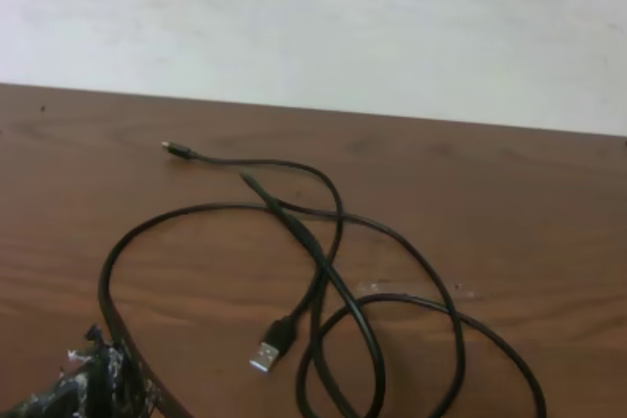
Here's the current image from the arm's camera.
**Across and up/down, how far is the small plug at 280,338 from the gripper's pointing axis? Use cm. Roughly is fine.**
left: 6 / down: 13

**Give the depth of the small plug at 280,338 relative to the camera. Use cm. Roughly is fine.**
30

